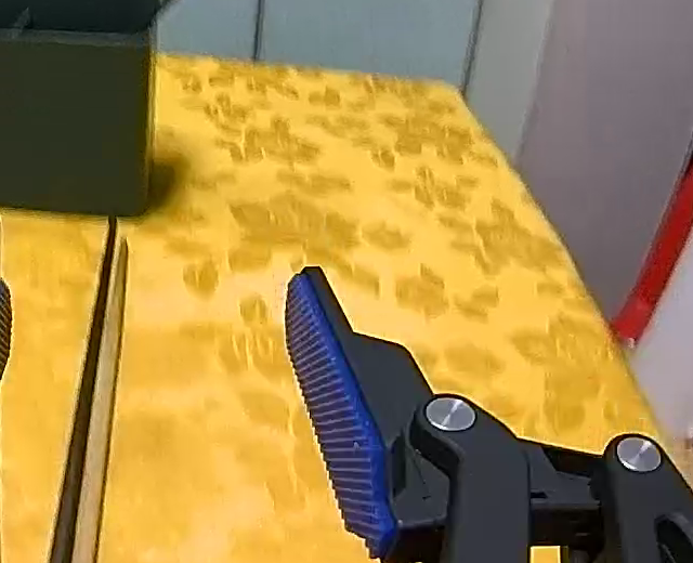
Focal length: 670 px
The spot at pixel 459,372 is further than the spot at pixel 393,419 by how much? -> 24.4 centimeters.
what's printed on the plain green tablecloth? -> The tablecloth isn't plain green; it's yellow with a darker floral or leaf pattern.
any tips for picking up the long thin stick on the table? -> Close the fingers gently across its narrow width, near the middle, so it doesn't roll or tip.
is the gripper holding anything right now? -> No, nothing is visible in its grip.
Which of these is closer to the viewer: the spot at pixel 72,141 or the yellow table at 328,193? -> The spot at pixel 72,141.
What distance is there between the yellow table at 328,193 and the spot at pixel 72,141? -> 17.9 centimeters.
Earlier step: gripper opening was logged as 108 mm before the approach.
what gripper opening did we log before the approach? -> 108 mm
